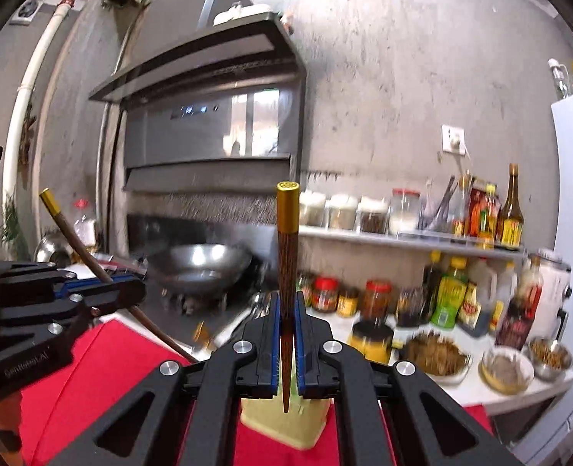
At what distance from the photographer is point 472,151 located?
1.876 feet

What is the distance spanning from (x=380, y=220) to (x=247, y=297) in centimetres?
50.9

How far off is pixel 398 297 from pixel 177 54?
3.483 ft

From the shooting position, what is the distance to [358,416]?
0.047 metres

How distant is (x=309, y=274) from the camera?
78.1 cm

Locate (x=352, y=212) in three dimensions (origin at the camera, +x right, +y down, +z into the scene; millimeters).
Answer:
(184, -58, 645)

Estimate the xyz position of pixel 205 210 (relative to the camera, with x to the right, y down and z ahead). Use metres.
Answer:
(-0.321, -0.091, 0.901)

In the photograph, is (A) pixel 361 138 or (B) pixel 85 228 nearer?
(A) pixel 361 138

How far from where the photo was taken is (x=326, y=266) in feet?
2.586

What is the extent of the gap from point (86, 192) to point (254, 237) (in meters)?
1.066

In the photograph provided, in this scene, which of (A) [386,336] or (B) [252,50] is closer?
(A) [386,336]

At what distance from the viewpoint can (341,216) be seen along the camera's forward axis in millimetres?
651

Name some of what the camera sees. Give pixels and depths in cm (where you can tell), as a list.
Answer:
- like chopstick (287,263): 8.1 cm
- pale green utensil holder (283,421): 26.9 cm
- red tablecloth (102,367): 34.5 cm
- white counter (471,390)

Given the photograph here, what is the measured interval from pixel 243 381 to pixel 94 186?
4.767 ft

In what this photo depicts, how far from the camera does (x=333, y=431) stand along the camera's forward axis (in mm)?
295

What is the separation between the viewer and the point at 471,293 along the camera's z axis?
56.6cm

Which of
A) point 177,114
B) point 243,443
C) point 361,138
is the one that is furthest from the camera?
point 177,114

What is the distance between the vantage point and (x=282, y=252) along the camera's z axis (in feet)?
0.258
